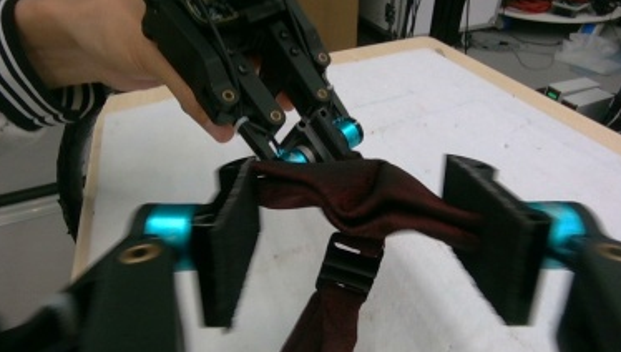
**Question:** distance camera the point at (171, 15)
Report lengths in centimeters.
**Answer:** Its depth is about 15.4 cm.

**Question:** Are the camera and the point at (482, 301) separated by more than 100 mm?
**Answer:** Yes.

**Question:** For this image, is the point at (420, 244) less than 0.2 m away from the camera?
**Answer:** No.

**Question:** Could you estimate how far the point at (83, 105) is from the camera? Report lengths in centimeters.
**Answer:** It's about 24.3 cm away.

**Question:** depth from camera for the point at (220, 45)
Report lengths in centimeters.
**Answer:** 15.9 cm, roughly.

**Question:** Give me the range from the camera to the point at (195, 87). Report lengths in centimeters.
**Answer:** About 16.6 cm from the camera.

